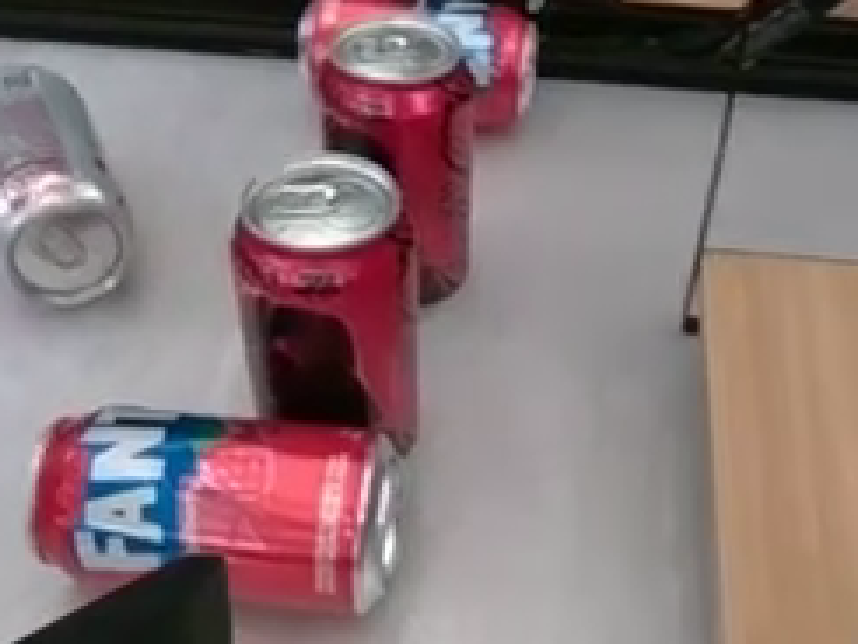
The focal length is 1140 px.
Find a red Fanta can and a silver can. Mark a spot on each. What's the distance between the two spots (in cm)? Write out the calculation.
Red Fanta can: pixel (166, 484), depth ≈ 37.7 cm
Silver can: pixel (47, 197), depth ≈ 48.6 cm
Difference in the image plane ≈ 14.2 cm
Depth difference = 48.6 - 37.7 = 10.9 cm
Straight-line distance = √(difference in the image plane² + depth difference²) = √(14.2² + 10.9²) = 17.9 cm
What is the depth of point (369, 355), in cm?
40.2
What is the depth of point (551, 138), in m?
0.636
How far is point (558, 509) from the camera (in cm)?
45.6
